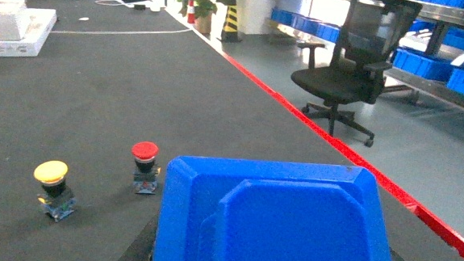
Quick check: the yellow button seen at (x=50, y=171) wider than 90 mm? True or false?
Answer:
false
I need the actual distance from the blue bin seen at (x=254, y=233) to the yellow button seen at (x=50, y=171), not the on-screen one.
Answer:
16.9 in or so.
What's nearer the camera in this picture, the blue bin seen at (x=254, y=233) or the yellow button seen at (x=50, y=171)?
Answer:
The blue bin is nearer.
